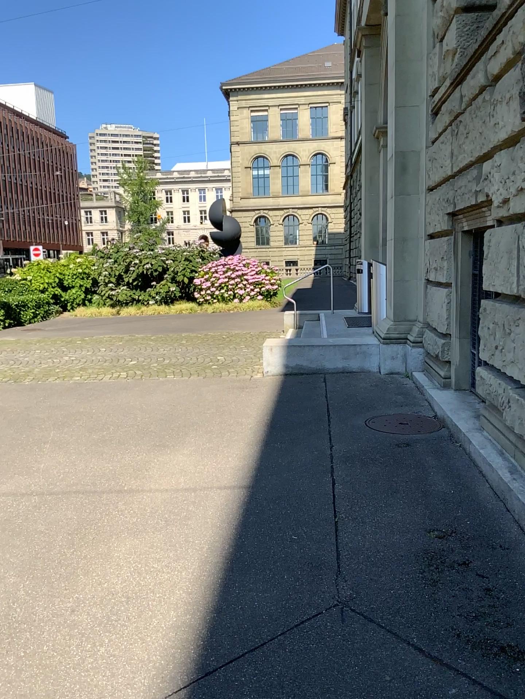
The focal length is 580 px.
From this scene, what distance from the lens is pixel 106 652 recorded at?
2285mm

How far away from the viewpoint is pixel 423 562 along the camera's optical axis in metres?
2.83

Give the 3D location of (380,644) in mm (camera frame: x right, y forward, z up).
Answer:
(462, 2264, -1178)

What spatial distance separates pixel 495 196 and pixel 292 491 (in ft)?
7.97

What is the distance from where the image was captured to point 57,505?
3695 mm

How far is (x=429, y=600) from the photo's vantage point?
2.52 m

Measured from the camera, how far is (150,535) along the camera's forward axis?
3.23 metres

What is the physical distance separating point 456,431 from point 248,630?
2679 mm

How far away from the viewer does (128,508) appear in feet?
11.8

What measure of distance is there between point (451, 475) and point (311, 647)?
6.33 feet

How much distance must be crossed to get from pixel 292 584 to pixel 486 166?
3.18 m

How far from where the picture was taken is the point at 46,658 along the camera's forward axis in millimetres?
2256

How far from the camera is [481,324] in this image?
432cm

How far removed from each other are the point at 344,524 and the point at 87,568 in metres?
1.39

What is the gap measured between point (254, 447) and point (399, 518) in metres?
1.63

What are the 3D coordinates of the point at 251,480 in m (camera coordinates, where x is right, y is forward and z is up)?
(-0.07, 4.00, -0.95)

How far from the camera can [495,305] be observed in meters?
4.10

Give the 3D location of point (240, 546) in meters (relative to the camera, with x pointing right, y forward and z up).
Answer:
(-0.11, 3.08, -1.08)
